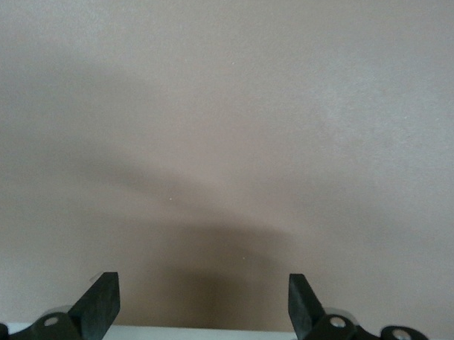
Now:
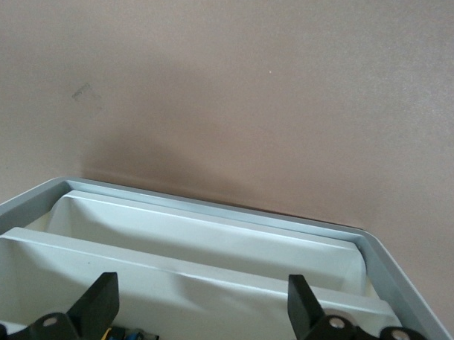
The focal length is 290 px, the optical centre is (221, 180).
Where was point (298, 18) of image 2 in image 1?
[258, 228]
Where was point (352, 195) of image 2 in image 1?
hidden
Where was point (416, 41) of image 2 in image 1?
[336, 238]
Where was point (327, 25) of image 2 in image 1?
[278, 231]
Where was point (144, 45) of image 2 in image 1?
[147, 247]
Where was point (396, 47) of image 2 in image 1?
[324, 242]
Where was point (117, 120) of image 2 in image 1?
[126, 296]
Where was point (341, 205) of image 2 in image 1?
hidden
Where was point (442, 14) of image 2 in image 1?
[349, 224]
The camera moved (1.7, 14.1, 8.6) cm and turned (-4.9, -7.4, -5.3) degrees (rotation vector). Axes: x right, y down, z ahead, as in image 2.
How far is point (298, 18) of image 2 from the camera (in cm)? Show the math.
Match in image 1: (258, 228)
Lens distortion: small
Corrected for the turn = (258, 228) rotated by (4.9, 7.4, 5.3) degrees = (293, 209)
Shift in y = 209 − 18 = 191 px
Pixels from centre = 209 − 180 = 29 px
Depth = (focal length × move down − pixels from centre × move ahead) / shift = (290 × 14.1 − 29 × 8.6) / 191 = (4089 − 249.4) / 191 = 3839.6 / 191 = 20.1 cm
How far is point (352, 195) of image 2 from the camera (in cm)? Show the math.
Match in image 1: hidden, so can't triangulate
Estimated depth ≈ 23.7 cm
